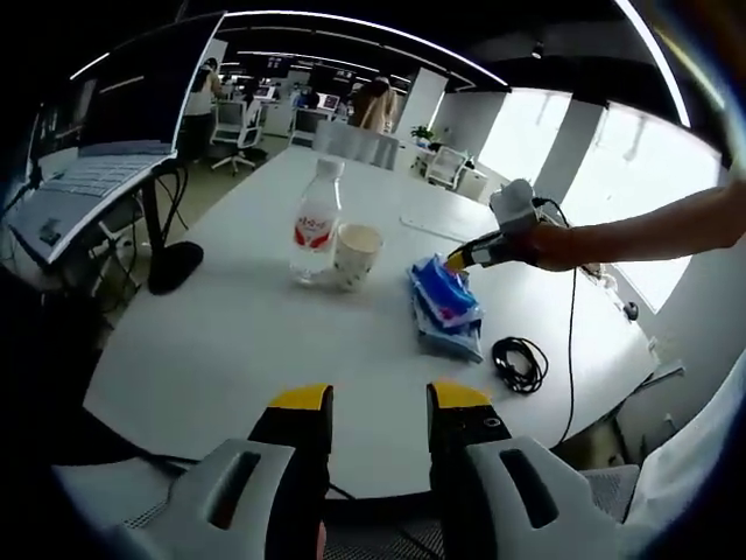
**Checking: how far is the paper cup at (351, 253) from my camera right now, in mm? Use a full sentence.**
The distance between the lens and the paper cup at (351, 253) is 311 mm.

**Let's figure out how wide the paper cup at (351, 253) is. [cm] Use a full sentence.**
From the image, the width of the paper cup at (351, 253) is estimated at 5.3 cm.

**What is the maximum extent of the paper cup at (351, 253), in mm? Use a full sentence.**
The length of the paper cup at (351, 253) is about 98 mm.

